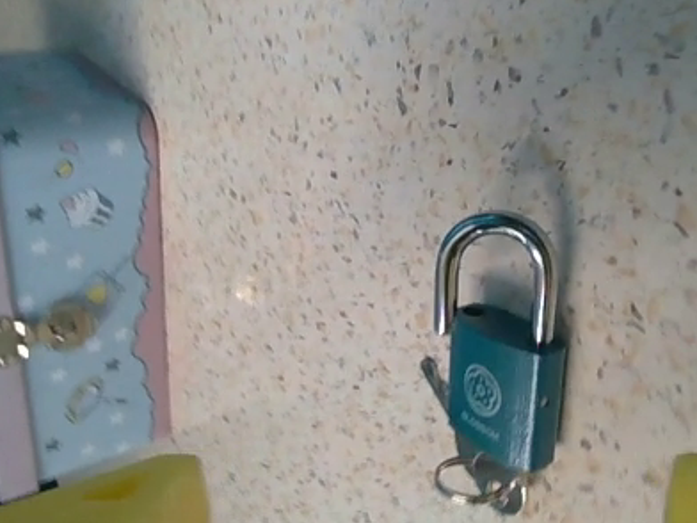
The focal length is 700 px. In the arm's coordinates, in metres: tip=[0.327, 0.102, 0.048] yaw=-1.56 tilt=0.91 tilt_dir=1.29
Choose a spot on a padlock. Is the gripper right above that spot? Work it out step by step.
Padlock: pixel (498, 372)
Spot straight below the gripper: (625, 396)
Offset right in the picture ~ -0.019 m
Offset up in the picture ~ 0.001 m
Picture right, in the arm's axes = (cos(yaw), sin(yaw)) = (cos(-1.56), sin(-1.56)) = (0.011, -1.000)
Picture up, in the arm's axes = (-sin(yaw), cos(yaw)) = (1.000, 0.011)
Move = offset right * picture right + offset up * picture up = -0.019 * (0.011, -1.000) + 0.001 * (1.000, 0.011) = (0.001, 0.019) m
Target = tip + move = (0.327, 0.102) + (0.001, 0.019) = (0.328, 0.121) m
Length of the move = sqrt(0.001**2 + 0.019**2) = 0.019 m
Lined up (within 0.02 m)? 0.019 < 0.02, so yes
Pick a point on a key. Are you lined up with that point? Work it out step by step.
Key: pixel (482, 479)
Spot straight below the gripper: (625, 396)
Offset right in the picture ~ -0.029 m
Offset up in the picture ~ -0.028 m
Picture right, in the arm's axes = (cos(yaw), sin(yaw)) = (cos(-1.56), sin(-1.56)) = (0.011, -1.000)
Picture up, in the arm's axes = (-sin(yaw), cos(yaw)) = (1.000, 0.011)
Move = offset right * picture right + offset up * picture up = -0.029 * (0.011, -1.000) + (-0.028) * (1.000, 0.011) = (-0.028, 0.029) m
Target = tip + move = (0.327, 0.102) + (-0.028, 0.029) = (0.299, 0.131) m
Length of the move = sqrt((-0.028)**2 + 0.029**2) = 0.040 m
Lined up (within 0.02 m)? 0.040 >= 0.02, so no
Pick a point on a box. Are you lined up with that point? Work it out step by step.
Box: pixel (50, 241)
Spot straight below the gripper: (625, 396)
Offset right in the picture ~ -0.227 m
Offset up in the picture ~ -0.008 m (as if seen from straight overhead; perspective puts the point's pixel above the landing spot)
Picture right, in the arm's axes = (cos(yaw), sin(yaw)) = (cos(-1.56), sin(-1.56)) = (0.011, -1.000)
Picture up, in the arm's axes = (-sin(yaw), cos(yaw)) = (1.000, 0.011)
Move = offset right * picture right + offset up * picture up = -0.227 * (0.011, -1.000) + (-0.008) * (1.000, 0.011) = (-0.010, 0.227) m
Target = tip + move = (0.327, 0.102) + (-0.010, 0.227) = (0.317, 0.329) m
Length of the move = sqrt((-0.010)**2 + 0.227**2) = 0.227 m
Lined up (within 0.02 m)? 0.227 >= 0.02, so no
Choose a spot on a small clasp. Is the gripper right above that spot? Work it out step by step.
Small clasp: pixel (24, 331)
Spot straight below the gripper: (625, 396)
Offset right in the picture ~ -0.233 m
Offset up in the picture ~ -0.042 m (as if seen from straight overhead; perspective puts the point's pixel above the landing spot)
Picture right, in the arm's axes = (cos(yaw), sin(yaw)) = (cos(-1.56), sin(-1.56)) = (0.011, -1.000)
Picture up, in the arm's axes = (-sin(yaw), cos(yaw)) = (1.000, 0.011)
Move = offset right * picture right + offset up * picture up = -0.233 * (0.011, -1.000) + (-0.042) * (1.000, 0.011) = (-0.045, 0.233) m
Target = tip + move = (0.327, 0.102) + (-0.045, 0.233) = (0.282, 0.335) m
Length of the move = sqrt((-0.045)**2 + 0.233**2) = 0.237 m
Lined up (within 0.02 m)? 0.237 >= 0.02, so no
